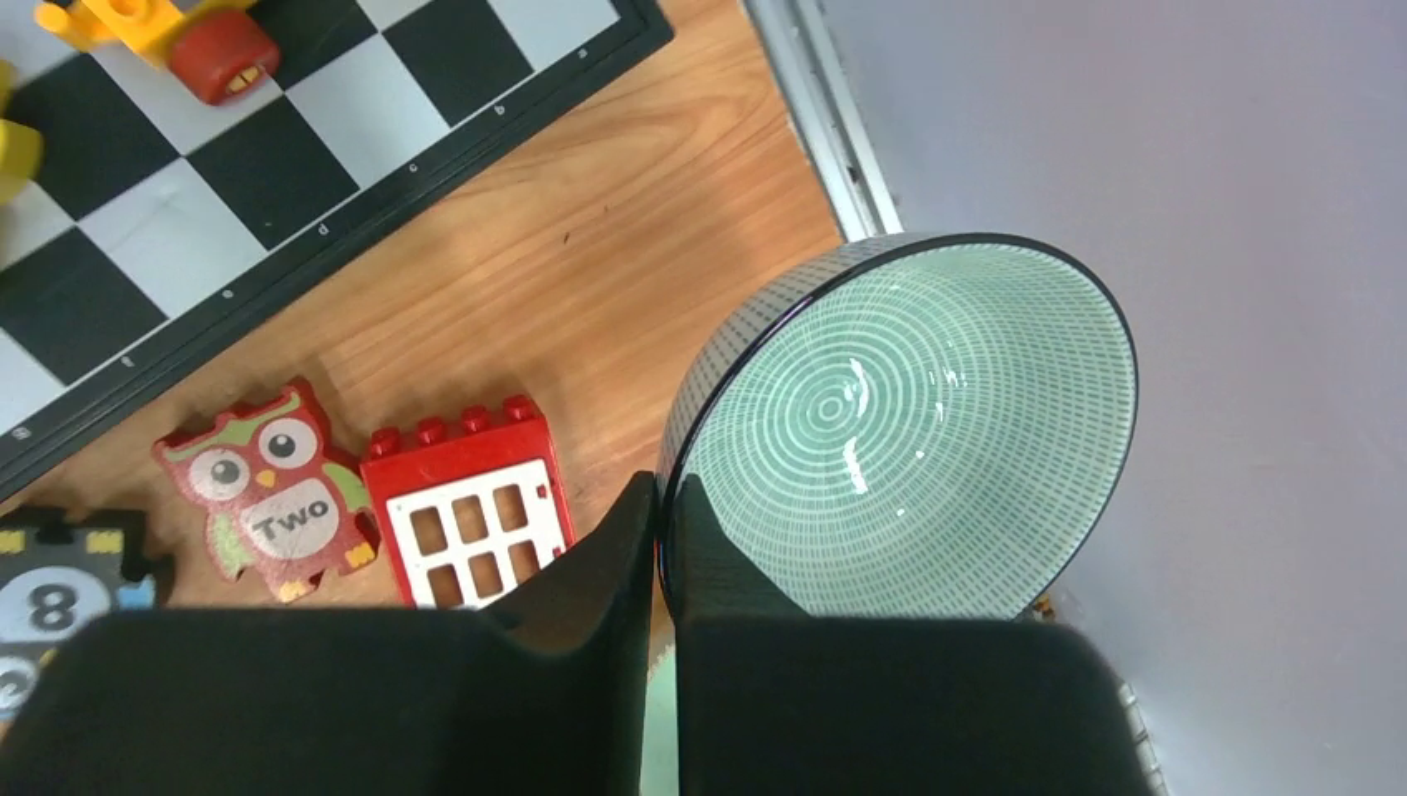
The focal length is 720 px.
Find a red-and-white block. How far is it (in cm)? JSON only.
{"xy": [437, 465], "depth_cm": 24.4}
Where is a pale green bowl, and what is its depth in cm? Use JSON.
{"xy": [901, 430], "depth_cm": 17.9}
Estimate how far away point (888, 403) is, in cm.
17.7
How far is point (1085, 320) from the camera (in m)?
0.148
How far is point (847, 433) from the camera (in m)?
0.180
